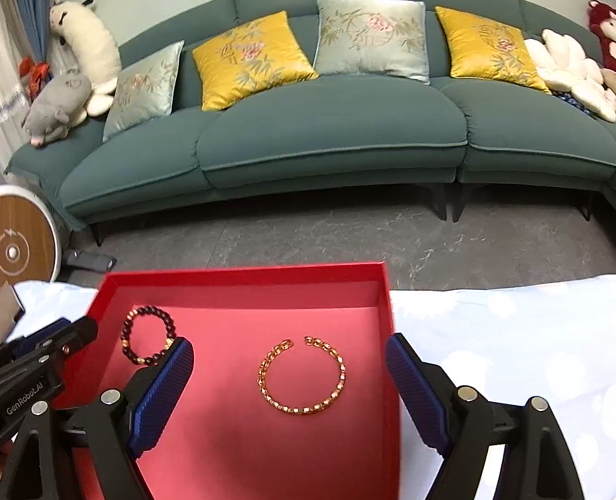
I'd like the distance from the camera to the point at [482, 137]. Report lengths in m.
~0.557 m

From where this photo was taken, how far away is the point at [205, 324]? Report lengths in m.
~0.218 m

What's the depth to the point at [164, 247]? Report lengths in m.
~0.949 m

